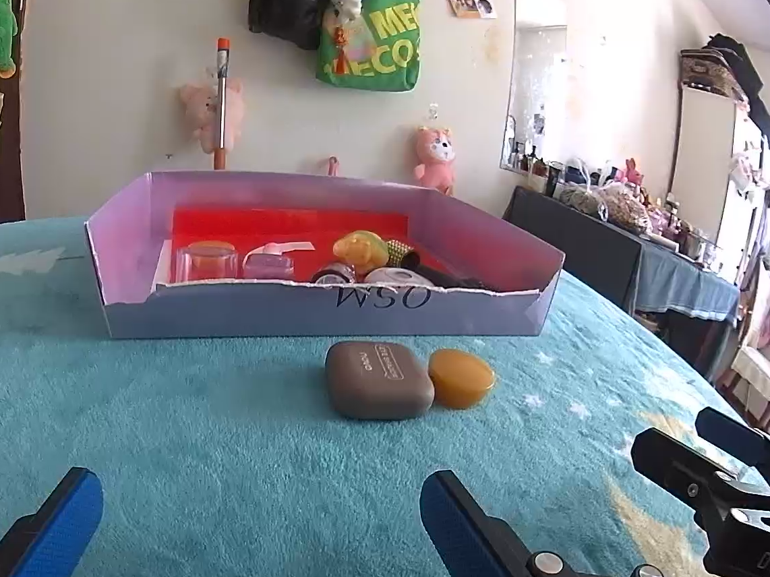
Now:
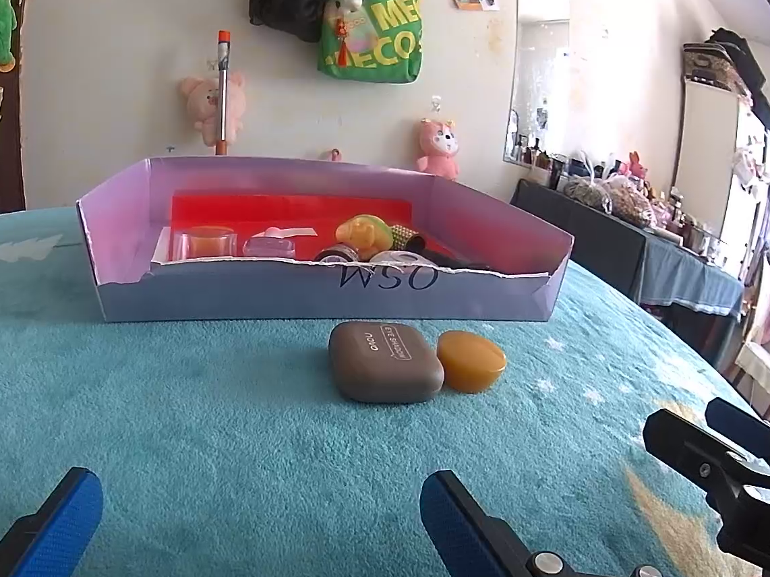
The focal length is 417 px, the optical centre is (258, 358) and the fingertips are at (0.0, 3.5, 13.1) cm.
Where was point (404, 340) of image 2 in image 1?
[397, 359]
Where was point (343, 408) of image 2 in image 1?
[339, 425]
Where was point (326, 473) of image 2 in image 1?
[322, 487]
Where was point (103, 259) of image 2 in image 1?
[110, 280]
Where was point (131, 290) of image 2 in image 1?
[136, 309]
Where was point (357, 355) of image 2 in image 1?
[352, 375]
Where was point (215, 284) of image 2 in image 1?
[217, 304]
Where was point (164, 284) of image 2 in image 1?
[168, 304]
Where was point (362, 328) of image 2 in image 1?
[357, 348]
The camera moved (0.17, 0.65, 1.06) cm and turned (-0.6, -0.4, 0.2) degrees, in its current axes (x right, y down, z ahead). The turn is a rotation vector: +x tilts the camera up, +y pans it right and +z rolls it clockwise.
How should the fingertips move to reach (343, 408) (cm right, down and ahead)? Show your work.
Same point in image 1: (339, 425)
Lens distortion: small
Without the rotation = (339, 425) rotated by (0.6, 0.4, -0.2) degrees = (342, 420)
Shift in y = 420 - 408 = 12 px
Pixels from centre = 420 - 358 = 62 px
Depth = (focal length · move down - pixels from centre · move ahead) / shift = (417 · 0.65 - 62 · 1.06) / 12 = (271.05 - 65.72) / 12 = 205.33 / 12 = 17.1 cm
Right of the camera = (x - centre x) · depth / focal length = (343 - 258) · 17.1 / 417 = 3.5 cm
Down from the camera = (y - centre y) · depth / focal length = (408 - 358) · 17.1 / 417 = 2.1 cm
Offset = (right, down, depth) - fingertips = (3.5, 2.1, 17.1) - (0.0, 3.5, 13.1) = (3.5, -1.4, 4.0) cm
Between the fingers? no
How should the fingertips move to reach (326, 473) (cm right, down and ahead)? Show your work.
Same point in image 1: (322, 487)
Lens distortion: small
Without the rotation = (322, 487) rotated by (0.6, 0.4, -0.2) degrees = (325, 482)
Shift in y = 482 - 473 = 9 px, too small to triangulate
Depth ≈ 13.7 cm
Right of the camera = (x - centre x) · depth / focal length = (326 - 258) · 13.7 / 417 = 2.2 cm
Down from the camera = (y - centre y) · depth / focal length = (473 - 358) · 13.7 / 417 = 3.8 cm
Offset = (right, down, depth) - fingertips = (2.2, 3.8, 13.7) - (0.0, 3.5, 13.1) = (2.2, 0.3, 0.6) cm
Between the fingers? maybe
